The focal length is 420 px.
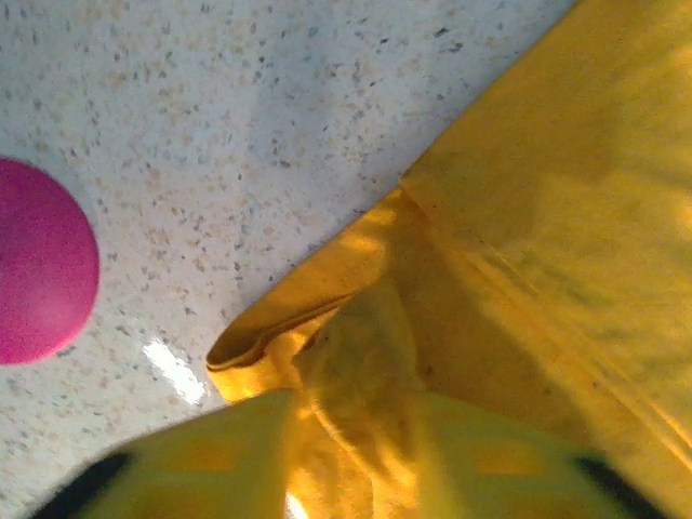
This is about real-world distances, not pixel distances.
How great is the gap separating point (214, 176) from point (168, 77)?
3.6cm

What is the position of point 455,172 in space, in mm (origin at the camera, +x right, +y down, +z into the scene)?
(32, -26, 124)

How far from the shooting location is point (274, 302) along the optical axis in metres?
0.14

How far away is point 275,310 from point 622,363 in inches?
4.49

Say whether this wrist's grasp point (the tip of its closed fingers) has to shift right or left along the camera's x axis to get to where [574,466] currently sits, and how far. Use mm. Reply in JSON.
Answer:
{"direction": "right", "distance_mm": 32}

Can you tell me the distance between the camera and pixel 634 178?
0.12m

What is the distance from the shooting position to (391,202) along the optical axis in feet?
0.44

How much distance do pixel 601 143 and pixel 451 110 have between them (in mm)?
45

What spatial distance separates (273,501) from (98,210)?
0.12m

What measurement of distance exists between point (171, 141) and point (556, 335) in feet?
0.47

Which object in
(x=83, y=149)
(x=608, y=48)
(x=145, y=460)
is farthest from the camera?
(x=83, y=149)

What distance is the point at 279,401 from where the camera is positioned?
0.08m

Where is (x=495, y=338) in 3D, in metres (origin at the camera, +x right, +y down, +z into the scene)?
(0.049, 0.026, 0.138)

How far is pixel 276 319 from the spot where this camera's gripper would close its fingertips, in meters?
0.06

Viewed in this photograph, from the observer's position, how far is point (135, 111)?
0.14m

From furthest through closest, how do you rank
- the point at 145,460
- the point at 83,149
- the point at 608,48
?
the point at 83,149 > the point at 608,48 > the point at 145,460

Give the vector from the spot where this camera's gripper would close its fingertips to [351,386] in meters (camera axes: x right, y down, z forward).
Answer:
(0.000, -0.005, 0.004)

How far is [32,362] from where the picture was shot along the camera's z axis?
154 millimetres

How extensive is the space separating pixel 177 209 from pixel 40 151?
0.05m

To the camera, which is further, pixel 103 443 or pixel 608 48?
pixel 103 443

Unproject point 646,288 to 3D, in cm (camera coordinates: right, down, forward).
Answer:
(9.4, 0.9, 13.0)

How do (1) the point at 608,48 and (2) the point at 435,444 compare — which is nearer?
(2) the point at 435,444

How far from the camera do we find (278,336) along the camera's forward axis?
133mm

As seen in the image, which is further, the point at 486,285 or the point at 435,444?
the point at 486,285

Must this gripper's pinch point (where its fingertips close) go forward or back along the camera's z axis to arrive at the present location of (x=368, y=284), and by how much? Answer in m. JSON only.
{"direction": "forward", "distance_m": 0.044}

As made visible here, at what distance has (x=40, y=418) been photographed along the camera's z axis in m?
0.16

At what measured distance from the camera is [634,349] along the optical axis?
13.3 cm
